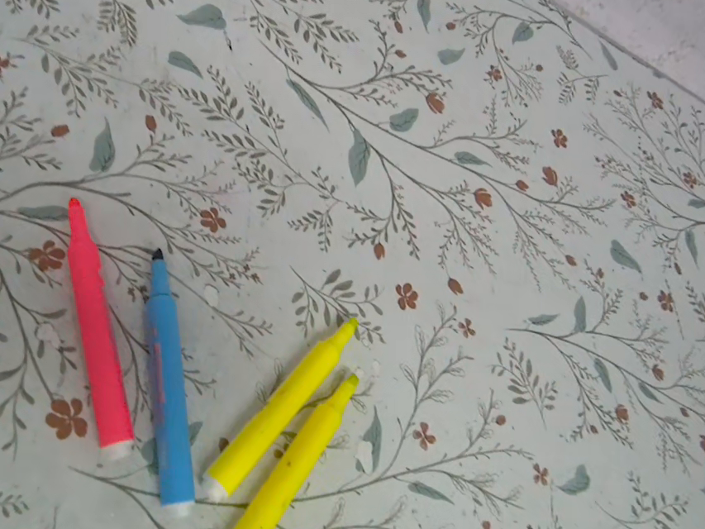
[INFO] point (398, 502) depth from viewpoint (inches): 12
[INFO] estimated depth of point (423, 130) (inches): 16
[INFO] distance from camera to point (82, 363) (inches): 10
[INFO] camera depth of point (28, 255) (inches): 10
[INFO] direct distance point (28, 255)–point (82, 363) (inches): 2
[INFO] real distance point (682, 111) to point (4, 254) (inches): 23
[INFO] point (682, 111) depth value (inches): 23
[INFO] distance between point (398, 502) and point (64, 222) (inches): 9
